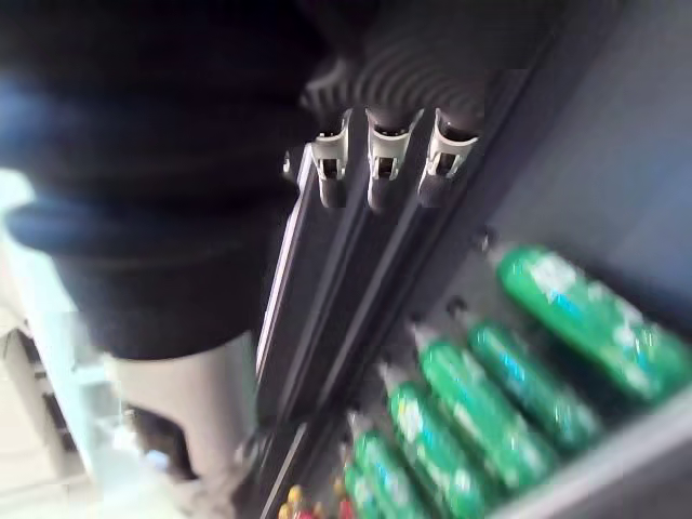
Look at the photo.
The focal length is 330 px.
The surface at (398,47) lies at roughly 0.07 m from the camera.
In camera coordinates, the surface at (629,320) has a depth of 0.26 m.
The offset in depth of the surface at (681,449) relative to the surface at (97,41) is 0.13 m.
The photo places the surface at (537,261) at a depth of 0.31 m.
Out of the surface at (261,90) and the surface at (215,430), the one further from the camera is the surface at (215,430).
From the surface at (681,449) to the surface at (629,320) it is 0.12 m.
